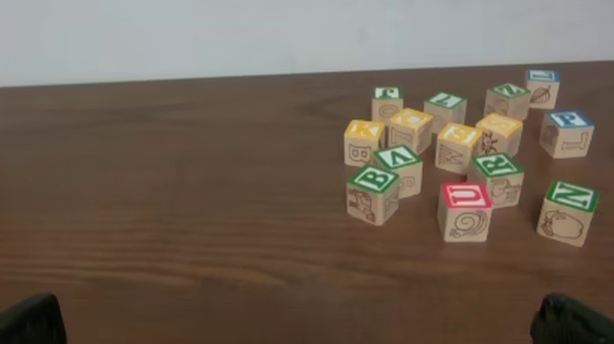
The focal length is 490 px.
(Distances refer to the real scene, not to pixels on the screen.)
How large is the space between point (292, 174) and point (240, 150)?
0.227ft

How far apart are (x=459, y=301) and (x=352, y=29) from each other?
380 millimetres

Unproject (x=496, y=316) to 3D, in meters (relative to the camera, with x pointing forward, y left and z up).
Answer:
(0.294, -0.112, -0.085)

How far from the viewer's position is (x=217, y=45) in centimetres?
60.5

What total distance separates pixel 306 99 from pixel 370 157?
0.158 metres

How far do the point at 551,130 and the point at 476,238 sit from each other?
0.472 feet

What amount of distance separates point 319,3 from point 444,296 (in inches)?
15.32

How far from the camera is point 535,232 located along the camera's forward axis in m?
0.351

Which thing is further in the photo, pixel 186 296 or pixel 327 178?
pixel 327 178

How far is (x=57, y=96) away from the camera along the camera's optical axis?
23.84 inches

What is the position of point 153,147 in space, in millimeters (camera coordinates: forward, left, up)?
(484, 154, 25)

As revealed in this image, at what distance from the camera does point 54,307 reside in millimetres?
93

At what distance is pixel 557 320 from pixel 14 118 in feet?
2.022

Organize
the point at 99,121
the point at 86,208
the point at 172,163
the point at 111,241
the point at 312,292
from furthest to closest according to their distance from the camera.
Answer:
the point at 99,121 > the point at 172,163 > the point at 86,208 > the point at 111,241 > the point at 312,292

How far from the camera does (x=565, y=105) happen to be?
1.657 ft

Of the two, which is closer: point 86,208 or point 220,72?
point 86,208

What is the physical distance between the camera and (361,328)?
0.292m

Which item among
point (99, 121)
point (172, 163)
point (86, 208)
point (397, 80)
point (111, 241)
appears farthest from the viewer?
point (397, 80)

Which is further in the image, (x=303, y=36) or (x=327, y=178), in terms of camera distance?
(x=303, y=36)

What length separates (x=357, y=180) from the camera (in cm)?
36.5

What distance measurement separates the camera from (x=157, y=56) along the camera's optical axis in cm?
61.5

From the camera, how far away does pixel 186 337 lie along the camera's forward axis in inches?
11.54

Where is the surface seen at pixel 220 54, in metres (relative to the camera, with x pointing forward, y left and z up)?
(0.611, 0.110, 0.150)
